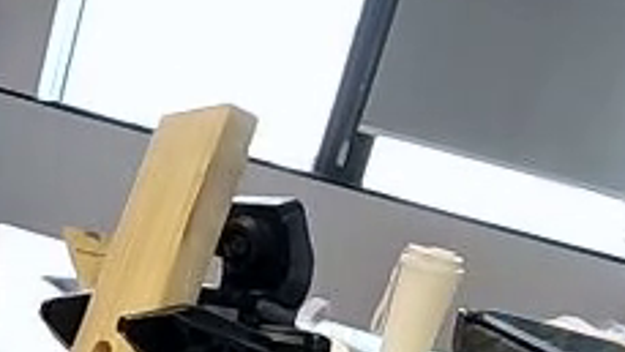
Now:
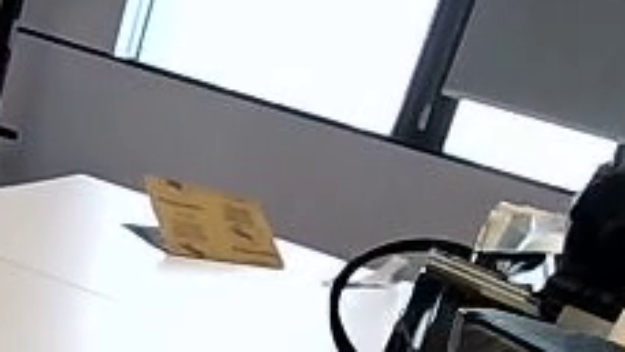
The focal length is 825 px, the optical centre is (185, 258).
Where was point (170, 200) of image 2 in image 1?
[88, 251]
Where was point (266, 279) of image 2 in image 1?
hidden
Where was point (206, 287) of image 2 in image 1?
hidden
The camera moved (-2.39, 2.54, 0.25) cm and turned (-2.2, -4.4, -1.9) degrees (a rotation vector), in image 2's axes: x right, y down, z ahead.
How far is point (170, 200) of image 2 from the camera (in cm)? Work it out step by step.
Same point in image 1: (88, 251)
Lens distortion: small
Without the rotation = (88, 251) rotated by (2.2, 4.4, 1.9) degrees = (153, 217)
Shift in x = 153 - 170 = -17 px
Pixels from centre = 153 - 185 = -32 px
Depth = (focal length * move right - pixels from centre * move ahead) / shift = (825 * (-2.39) - (-32) * 0.25) / (-17) = (-1971.75 - (-8)) / (-17) = -1963.75 / (-17) = 115.5 cm
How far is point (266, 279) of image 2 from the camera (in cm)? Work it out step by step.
Same point in image 1: hidden, so can't triangulate
Depth by eye ≈ 115.1 cm
